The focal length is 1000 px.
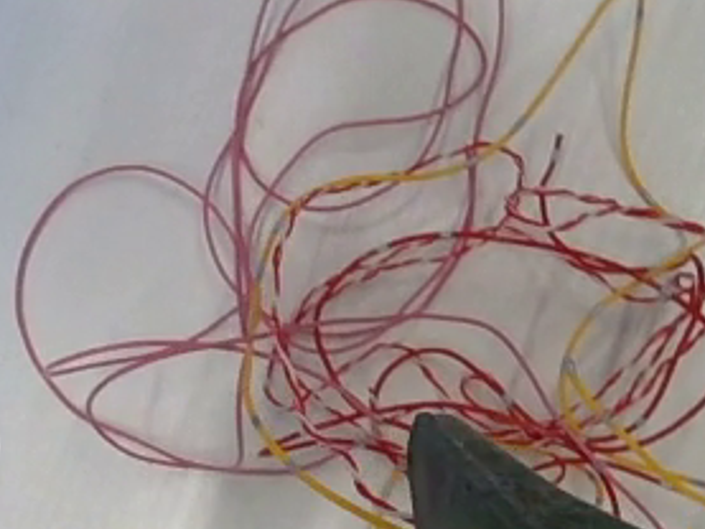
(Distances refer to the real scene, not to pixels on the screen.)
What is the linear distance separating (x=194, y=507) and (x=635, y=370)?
0.115 meters

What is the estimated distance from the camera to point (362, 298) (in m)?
0.258

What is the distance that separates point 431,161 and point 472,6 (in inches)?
1.67

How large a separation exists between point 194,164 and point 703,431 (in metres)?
0.144

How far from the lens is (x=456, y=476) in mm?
120

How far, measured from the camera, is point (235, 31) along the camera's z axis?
0.271 m

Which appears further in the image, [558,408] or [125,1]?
[125,1]

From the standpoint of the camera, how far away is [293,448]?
25.3 cm

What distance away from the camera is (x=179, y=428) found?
256 mm

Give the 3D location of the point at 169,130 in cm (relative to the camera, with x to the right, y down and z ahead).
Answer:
(-5.0, -3.6, 26.8)

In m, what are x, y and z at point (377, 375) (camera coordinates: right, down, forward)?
(0.006, 0.028, 0.254)

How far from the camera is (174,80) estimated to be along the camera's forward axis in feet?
0.887

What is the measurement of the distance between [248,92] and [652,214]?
0.108 meters

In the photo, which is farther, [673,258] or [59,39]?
[59,39]

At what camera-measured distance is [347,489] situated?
0.251 m

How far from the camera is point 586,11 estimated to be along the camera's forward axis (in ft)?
0.870

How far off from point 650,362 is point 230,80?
0.425ft

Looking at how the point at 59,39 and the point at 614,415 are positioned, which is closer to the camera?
the point at 614,415

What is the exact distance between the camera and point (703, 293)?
0.251 m

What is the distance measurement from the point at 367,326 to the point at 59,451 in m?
0.088

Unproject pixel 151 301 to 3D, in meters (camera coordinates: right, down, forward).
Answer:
(-0.054, 0.010, 0.262)
